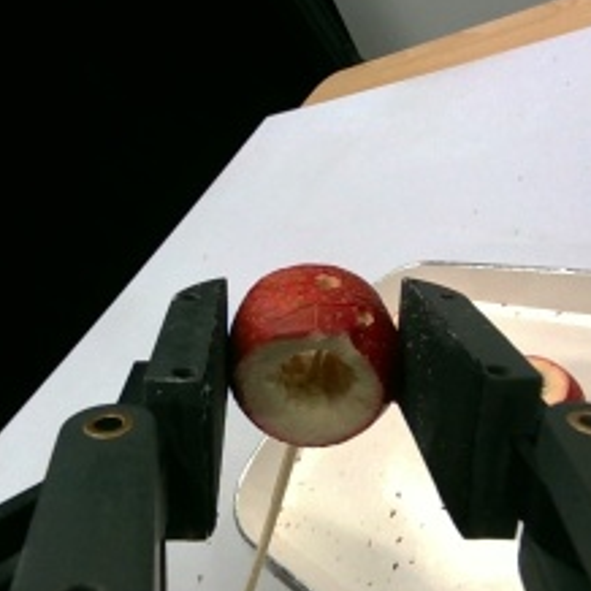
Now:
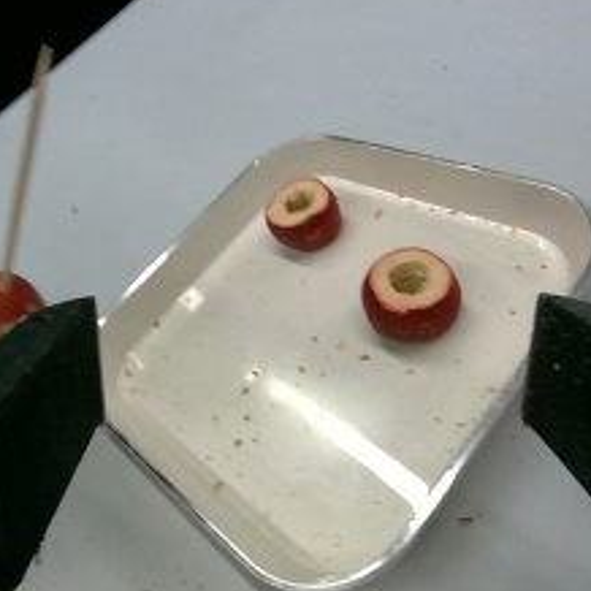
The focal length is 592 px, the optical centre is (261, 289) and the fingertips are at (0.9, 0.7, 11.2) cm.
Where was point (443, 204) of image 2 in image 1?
[547, 307]
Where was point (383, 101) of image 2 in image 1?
[467, 219]
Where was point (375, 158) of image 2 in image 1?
[471, 275]
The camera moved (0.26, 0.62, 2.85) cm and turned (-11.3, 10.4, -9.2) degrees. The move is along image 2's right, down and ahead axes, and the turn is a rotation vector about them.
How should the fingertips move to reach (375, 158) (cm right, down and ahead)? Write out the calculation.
Match in image 1: (471, 275)
Lens distortion: small
With the camera's turn undone = (471, 275) rotated by (11.3, -10.4, 9.2) degrees = (368, 185)
Shift in y = 185 − 158 = 27 px
Pixels from centre = 185 − 289 = -104 px
Depth = (focal length × move down − pixels from centre × move ahead) / shift = (592 × 0.62 − (-104) × 2.85) / 27 = (367.04 − (-296.4)) / 27 = 663.44 / 27 = 24.6 cm
Right of the camera = (x − centre x) × depth / focal length = (375 − 261) × 24.6 / 592 = 4.7 cm
Down from the camera = (y − centre y) × depth / focal length = (158 − 289) × 24.6 / 592 = -5.4 cm
Offset = (right, down, depth) − fingertips = (4.7, -5.4, 24.6) − (0.9, 0.7, 11.2) = (3.8, -6.1, 13.4) cm
Would the fingertips close on that exact spot? no
